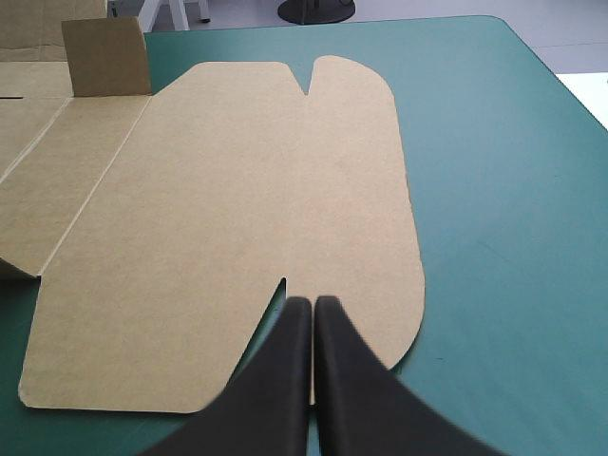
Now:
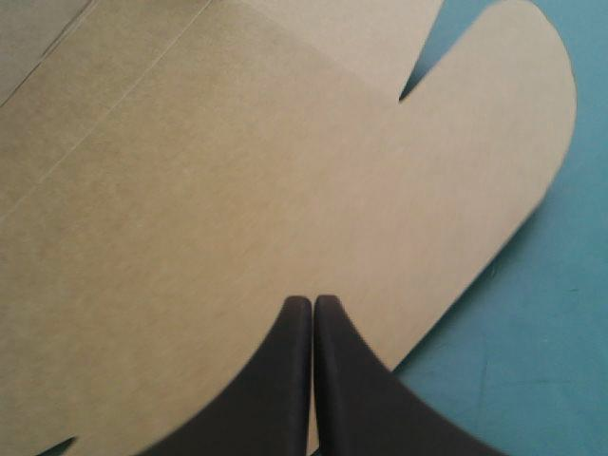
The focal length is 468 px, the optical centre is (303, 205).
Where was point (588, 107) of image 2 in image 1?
[443, 216]
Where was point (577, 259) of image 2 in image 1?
[439, 330]
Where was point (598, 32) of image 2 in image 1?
[449, 167]
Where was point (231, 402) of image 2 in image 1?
on the gripper
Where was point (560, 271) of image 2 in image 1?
[425, 339]
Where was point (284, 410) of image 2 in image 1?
on the gripper
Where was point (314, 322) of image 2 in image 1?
on the gripper
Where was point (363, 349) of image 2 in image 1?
on the gripper
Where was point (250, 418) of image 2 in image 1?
on the gripper
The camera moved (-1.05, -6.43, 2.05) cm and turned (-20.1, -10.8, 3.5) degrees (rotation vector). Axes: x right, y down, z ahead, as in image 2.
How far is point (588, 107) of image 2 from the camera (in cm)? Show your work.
In image 1: (443, 216)
Lens distortion: small
With the camera's turn undone = (443, 216) rotated by (20.1, 10.8, -3.5) degrees = (554, 26)
Parallax in y = 26 − 107 = -81 px
Pixels from centre = 26 − 205 = -179 px
Depth = (focal length × move down − pixels from centre × move ahead) ÷ parallax = (468 × (-6.43) − (-179) × 2.05) ÷ (-81) = (-3009.24 − (-366.95)) ÷ (-81) = -2642.29 ÷ (-81) = 32.6 cm
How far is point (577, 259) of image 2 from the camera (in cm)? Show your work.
In image 1: (439, 330)
Lens distortion: small
With the camera's turn undone = (439, 330) rotated by (20.1, 10.8, -3.5) degrees = (539, 154)
Parallax in y = 154 − 259 = -105 px
Pixels from centre = 154 − 205 = -51 px
Depth = (focal length × move down − pixels from centre × move ahead) ÷ parallax = (468 × (-6.43) − (-51) × 2.05) ÷ (-105) = (-3009.24 − (-104.55)) ÷ (-105) = -2904.69 ÷ (-105) = 27.7 cm
